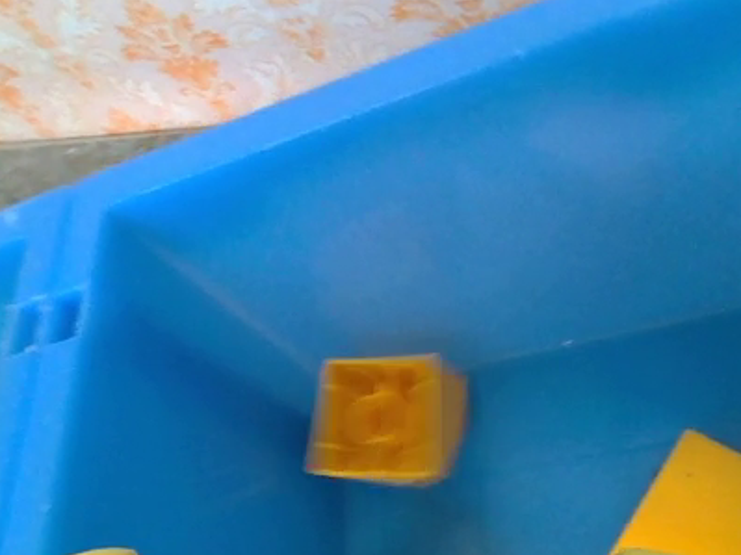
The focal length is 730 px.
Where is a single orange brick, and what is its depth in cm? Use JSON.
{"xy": [385, 418], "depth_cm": 20.5}
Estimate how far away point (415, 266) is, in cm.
17.4
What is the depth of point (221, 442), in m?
0.17
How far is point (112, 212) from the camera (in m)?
0.15
